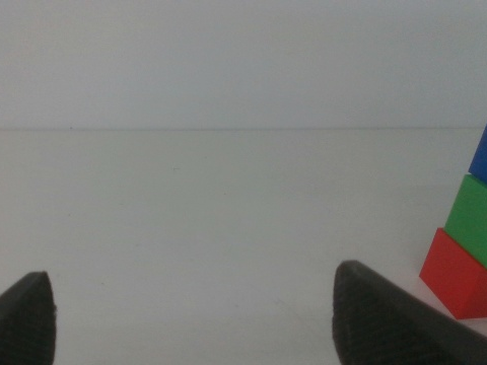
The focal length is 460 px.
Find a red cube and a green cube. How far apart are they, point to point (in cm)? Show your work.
Red cube: at (470, 288), depth: about 31.2 cm
Green cube: at (477, 222), depth: about 30.7 cm
Gap in the image plane: about 4.5 cm
Depth gap = 31.2 - 30.7 = 0.5 cm
Distance = sqrt(gap in the image plane^2 + depth gap^2) = sqrt(4.5^2 + 0.5^2) = 4.5 cm
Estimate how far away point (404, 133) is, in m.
0.658
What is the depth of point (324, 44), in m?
0.600
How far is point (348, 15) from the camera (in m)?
0.587
